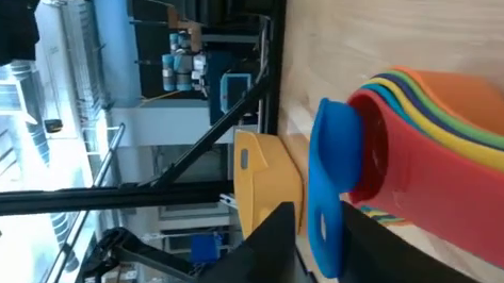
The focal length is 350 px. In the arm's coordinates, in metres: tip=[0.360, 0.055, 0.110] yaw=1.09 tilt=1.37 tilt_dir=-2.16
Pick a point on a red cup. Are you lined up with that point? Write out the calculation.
Red cup: pixel (436, 192)
Where the gripper would land if it went straight down: (468, 201)
Offset right in the picture ≈ -0.013 m
Offset up in the picture ≈ -0.001 m
Picture right, in the arm's axes = (cos(yaw), sin(yaw)) = (cos(1.09), sin(1.09)) = (0.462, 0.887)
Picture up, in the arm's axes = (-sin(yaw), cos(yaw)) = (-0.887, 0.462)
Move = offset right · picture right + offset up · picture up = -0.013 · (0.462, 0.887) + (-0.001) · (-0.887, 0.462) = (-0.005, -0.012) m
Target = tip + move = (0.360, 0.055) + (-0.005, -0.012) = (0.355, 0.043) m
Distance to move = √((-0.005)² + (-0.012)²) = 0.013 m
Lined up (within 0.02 m)? 0.013 < 0.02, so yes
